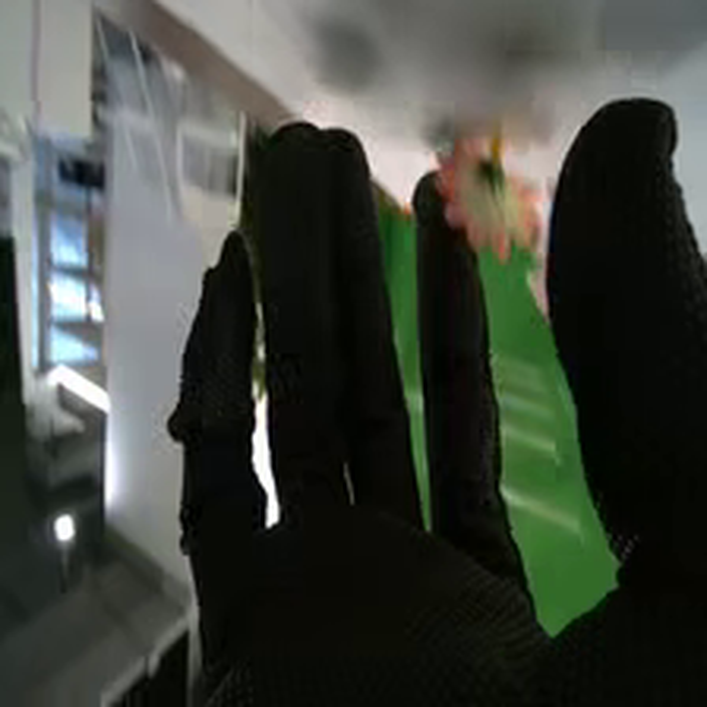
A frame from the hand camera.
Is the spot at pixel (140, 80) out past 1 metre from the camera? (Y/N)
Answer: Y.
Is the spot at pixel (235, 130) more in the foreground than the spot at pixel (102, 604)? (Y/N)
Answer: Y.
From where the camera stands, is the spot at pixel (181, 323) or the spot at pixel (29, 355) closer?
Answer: Of the spot at pixel (181, 323) and the spot at pixel (29, 355), the lower depth value goes to the spot at pixel (181, 323).
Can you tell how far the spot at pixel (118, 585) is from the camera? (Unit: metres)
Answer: The range from the camera to the spot at pixel (118, 585) is 2.91 metres.
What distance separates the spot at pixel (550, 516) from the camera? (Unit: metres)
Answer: The distance from the camera to the spot at pixel (550, 516) is 1.10 metres.
